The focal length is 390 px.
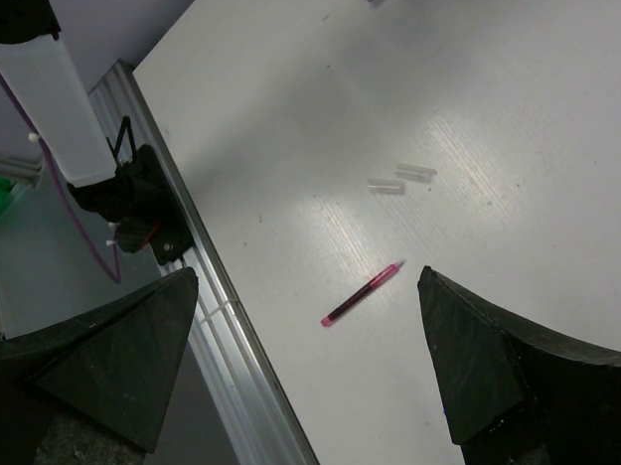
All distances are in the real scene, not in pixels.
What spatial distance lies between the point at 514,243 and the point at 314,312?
23.4 centimetres

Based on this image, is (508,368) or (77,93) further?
(77,93)

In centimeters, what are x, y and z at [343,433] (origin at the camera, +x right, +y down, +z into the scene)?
(3.7, 22.8, 43.9)

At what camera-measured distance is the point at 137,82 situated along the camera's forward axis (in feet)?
2.236

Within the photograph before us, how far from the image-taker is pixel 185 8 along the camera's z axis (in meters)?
0.686

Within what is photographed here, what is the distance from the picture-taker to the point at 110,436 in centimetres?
9.2

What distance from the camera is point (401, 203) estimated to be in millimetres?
439

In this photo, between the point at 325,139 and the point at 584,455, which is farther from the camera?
the point at 325,139

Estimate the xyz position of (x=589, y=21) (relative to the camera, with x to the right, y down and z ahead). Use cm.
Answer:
(27.5, -20.8, 37.3)

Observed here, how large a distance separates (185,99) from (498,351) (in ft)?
2.083

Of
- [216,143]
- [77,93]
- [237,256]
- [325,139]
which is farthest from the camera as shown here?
[216,143]

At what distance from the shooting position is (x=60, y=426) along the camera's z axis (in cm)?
7.5

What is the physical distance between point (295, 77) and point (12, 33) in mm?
313

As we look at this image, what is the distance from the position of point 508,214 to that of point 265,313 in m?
0.308

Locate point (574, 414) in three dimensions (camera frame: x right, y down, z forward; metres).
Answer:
(0.040, 0.028, 0.057)

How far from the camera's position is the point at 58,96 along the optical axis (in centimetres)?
36.7

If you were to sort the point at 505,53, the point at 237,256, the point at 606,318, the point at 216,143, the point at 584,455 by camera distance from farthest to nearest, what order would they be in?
the point at 216,143, the point at 237,256, the point at 505,53, the point at 606,318, the point at 584,455

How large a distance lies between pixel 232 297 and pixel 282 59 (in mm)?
337

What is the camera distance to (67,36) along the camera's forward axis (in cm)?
63.5

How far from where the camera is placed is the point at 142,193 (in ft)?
1.818

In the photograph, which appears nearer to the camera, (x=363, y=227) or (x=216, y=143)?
(x=363, y=227)

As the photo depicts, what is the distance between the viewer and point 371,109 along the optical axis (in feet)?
1.541

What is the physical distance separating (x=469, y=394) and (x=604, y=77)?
40.4 cm
